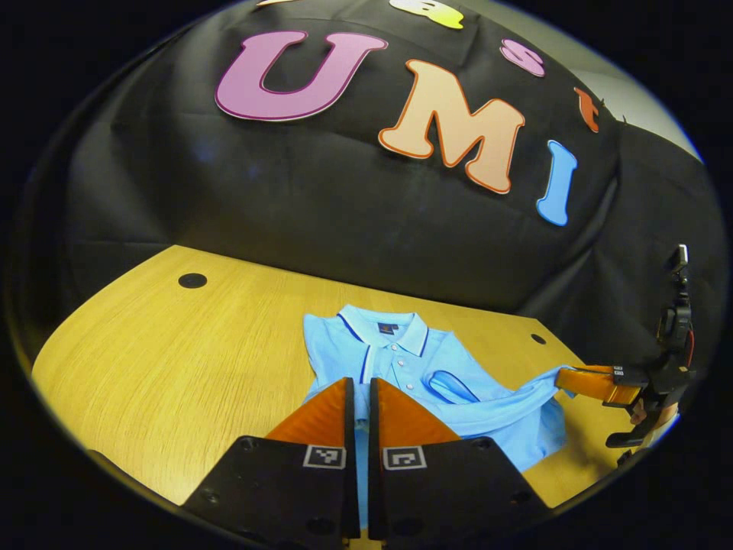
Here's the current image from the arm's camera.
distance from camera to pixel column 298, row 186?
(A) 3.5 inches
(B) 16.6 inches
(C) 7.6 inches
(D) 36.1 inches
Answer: B
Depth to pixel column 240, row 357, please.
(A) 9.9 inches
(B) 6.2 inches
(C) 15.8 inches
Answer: A
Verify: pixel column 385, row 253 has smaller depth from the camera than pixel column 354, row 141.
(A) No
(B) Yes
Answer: A
